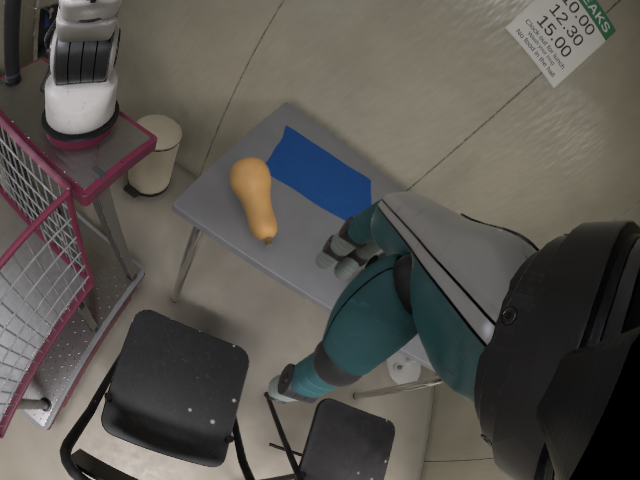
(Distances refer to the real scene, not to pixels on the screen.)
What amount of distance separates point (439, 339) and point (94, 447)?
131.3cm

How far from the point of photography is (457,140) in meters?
1.044

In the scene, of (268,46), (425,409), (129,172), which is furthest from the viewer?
(425,409)

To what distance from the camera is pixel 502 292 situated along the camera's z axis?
5.4 centimetres

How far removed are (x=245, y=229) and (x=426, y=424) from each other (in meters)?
1.740

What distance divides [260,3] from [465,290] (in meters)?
1.255

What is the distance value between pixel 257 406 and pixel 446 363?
1322 millimetres

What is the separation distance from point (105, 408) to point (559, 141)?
70.41 inches

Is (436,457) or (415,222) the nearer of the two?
(415,222)

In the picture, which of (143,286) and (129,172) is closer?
(143,286)

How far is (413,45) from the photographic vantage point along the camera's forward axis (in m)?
0.844

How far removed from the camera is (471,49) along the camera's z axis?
0.781 m

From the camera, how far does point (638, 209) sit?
84.4 cm

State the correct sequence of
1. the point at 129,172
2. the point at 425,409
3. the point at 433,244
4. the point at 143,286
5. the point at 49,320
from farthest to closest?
1. the point at 425,409
2. the point at 129,172
3. the point at 143,286
4. the point at 49,320
5. the point at 433,244

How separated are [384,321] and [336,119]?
1.183 meters

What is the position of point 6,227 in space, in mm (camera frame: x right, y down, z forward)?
(-891, -36, 473)

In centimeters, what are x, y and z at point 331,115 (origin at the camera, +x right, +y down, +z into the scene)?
(4.8, -52.1, 113.6)

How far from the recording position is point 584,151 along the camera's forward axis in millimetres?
837

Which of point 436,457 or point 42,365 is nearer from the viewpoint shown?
point 42,365

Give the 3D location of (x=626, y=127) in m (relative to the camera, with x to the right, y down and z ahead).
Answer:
(1.317, -0.484, 0.667)

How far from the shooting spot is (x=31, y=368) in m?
0.391

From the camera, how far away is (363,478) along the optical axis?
0.749 meters

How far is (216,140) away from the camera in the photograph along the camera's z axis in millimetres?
1374
